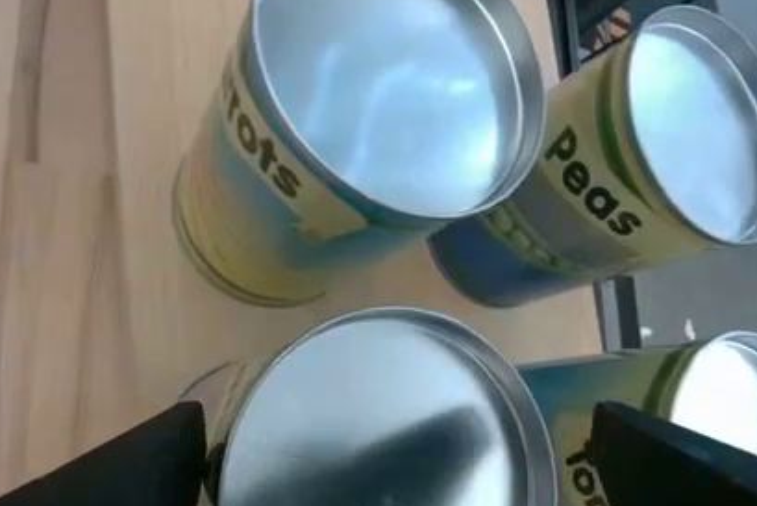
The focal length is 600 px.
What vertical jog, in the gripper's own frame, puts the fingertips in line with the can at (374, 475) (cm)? 0.9 down
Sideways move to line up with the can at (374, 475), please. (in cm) 0.6 left
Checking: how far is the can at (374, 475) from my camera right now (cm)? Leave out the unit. 11.0
